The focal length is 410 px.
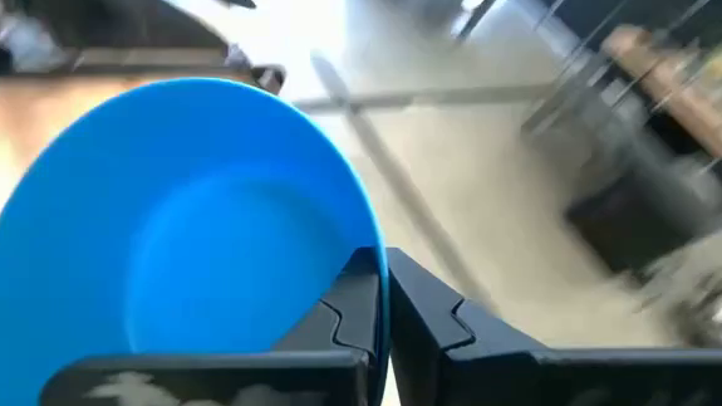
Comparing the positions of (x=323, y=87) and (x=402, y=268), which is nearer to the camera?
(x=402, y=268)

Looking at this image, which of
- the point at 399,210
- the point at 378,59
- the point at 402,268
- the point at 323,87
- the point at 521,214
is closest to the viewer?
the point at 402,268

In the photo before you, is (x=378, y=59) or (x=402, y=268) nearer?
(x=402, y=268)

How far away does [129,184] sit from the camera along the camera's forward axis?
132 mm

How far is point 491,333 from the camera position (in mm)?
66

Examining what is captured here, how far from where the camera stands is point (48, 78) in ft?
1.772

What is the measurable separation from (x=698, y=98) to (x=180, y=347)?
10.802 ft

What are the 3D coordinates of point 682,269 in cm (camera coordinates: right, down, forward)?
(226.3, 46.9, 292.5)

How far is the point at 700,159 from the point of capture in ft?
8.304

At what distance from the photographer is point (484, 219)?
2344 mm

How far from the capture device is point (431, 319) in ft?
0.233

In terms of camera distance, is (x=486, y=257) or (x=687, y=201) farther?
(x=687, y=201)

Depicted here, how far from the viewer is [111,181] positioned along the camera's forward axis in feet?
0.421

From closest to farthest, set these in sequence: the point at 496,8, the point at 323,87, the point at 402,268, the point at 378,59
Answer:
1. the point at 402,268
2. the point at 323,87
3. the point at 378,59
4. the point at 496,8

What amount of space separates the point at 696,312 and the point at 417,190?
1990 millimetres

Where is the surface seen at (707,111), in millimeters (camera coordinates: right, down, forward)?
(2044, -541, 2450)

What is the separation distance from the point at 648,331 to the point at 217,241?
301.3 centimetres

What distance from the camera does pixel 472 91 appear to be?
126.55 inches

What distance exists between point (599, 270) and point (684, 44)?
1739mm

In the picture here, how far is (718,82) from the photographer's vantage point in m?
2.626

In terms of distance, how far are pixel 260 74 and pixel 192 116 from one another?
651mm

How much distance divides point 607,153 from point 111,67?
11.190 ft

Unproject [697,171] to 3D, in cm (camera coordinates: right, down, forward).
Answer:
(206.4, -19.3, 254.7)
